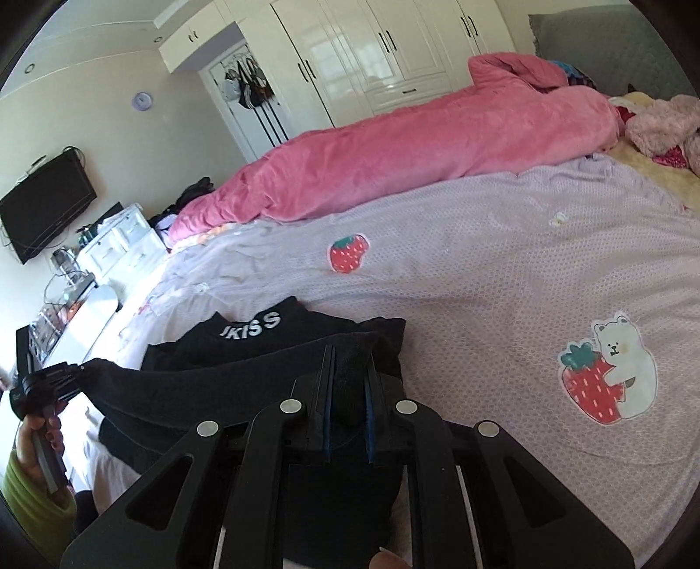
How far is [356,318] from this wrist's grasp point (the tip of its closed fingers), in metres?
0.131

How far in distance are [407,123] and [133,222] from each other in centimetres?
178.9

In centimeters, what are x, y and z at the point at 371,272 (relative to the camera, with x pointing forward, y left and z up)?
(30.6, -2.7, 1.7)

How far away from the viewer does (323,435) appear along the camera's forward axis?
6.7 cm

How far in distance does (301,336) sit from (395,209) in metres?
0.229

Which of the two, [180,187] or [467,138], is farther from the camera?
[180,187]

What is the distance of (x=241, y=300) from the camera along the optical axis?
0.382 m

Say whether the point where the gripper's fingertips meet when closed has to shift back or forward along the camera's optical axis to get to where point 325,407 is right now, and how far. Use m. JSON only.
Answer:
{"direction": "back", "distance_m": 0.050}

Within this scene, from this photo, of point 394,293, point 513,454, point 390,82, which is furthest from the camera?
point 390,82

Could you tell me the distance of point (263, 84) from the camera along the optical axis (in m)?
2.386

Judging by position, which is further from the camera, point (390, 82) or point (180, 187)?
point (180, 187)

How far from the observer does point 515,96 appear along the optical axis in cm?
44.5

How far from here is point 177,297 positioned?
48.7cm

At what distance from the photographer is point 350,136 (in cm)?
45.0

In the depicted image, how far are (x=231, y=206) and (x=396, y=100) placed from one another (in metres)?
2.113

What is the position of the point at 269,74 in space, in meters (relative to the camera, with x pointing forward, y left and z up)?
(1.880, 0.753, 2.045)

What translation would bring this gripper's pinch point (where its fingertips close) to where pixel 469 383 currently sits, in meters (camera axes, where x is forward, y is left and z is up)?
(0.039, -0.085, -0.031)

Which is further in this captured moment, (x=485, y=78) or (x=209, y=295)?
(x=485, y=78)

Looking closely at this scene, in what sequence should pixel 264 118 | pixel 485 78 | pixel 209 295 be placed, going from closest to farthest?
1. pixel 209 295
2. pixel 485 78
3. pixel 264 118

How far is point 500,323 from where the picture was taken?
19.0cm

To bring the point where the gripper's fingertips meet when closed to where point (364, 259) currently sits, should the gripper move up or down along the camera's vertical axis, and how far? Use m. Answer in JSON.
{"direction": "up", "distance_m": 0.071}

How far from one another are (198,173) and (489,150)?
9.385 feet

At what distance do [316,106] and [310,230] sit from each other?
234.0cm

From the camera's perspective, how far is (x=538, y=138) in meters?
0.304

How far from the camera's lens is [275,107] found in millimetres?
2620

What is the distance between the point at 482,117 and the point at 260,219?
1.680 ft

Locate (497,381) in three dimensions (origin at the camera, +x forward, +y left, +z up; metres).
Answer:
(0.159, -0.105, -0.065)
